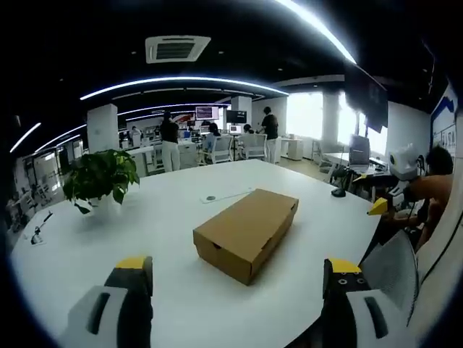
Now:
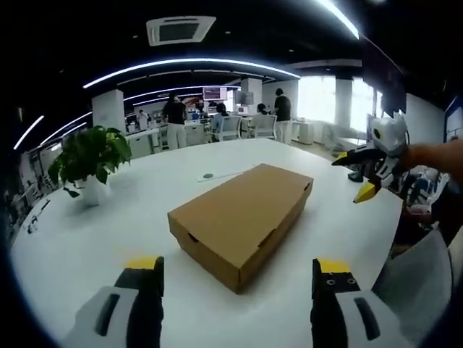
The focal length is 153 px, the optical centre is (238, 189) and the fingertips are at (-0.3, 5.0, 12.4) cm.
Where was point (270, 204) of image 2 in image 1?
[266, 221]
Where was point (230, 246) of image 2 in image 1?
[243, 249]
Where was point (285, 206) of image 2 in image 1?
[277, 222]
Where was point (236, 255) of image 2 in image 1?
[247, 255]
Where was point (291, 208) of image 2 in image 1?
[282, 222]
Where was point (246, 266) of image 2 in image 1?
[255, 262]
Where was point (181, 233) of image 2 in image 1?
[205, 243]
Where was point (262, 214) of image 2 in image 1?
[262, 228]
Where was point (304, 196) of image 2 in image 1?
[292, 213]
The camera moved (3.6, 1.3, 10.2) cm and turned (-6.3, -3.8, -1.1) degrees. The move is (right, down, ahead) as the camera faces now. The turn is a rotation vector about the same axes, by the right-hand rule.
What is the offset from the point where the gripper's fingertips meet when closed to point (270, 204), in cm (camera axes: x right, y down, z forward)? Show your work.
Same point in image 1: (266, 221)
Lens distortion: small
Without the rotation = (266, 221) rotated by (6.3, 3.8, 1.1) degrees = (276, 205)
Parallax in x = 276 - 270 = 6 px, too small to triangulate
Estimated depth ≈ 25.7 cm
Right of the camera = (x - centre x) · depth / focal length = (270 - 238) · 25.7 / 153 = 5.4 cm
Down from the camera = (y - centre y) · depth / focal length = (204 - 189) · 25.7 / 153 = 2.5 cm
Offset = (right, down, depth) - fingertips = (5.4, 2.5, 25.7) - (-0.3, 5.0, 12.4) = (5.7, -2.5, 13.3) cm
Between the fingers? no
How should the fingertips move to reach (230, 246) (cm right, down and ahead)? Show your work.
Same point in image 1: (243, 249)
Lens distortion: small
Without the rotation = (243, 249) rotated by (6.3, 3.8, 1.1) degrees = (252, 231)
Parallax in x = 252 - 230 = 22 px
Pixels from centre = 252 - 238 = 14 px
Depth = (focal length · move right - pixels from centre · move ahead) / parallax = (153 · 3.6 - 14 · 10.2) / 22 = (550.8 - 142.8) / 22 = 408 / 22 = 18.5 cm
Right of the camera ≈ -1.0 cm
Down from the camera ≈ 7.2 cm
Offset = (right, down, depth) - fingertips = (-1.0, 7.2, 18.5) - (-0.3, 5.0, 12.4) = (-0.7, 2.2, 6.1) cm
Between the fingers? no
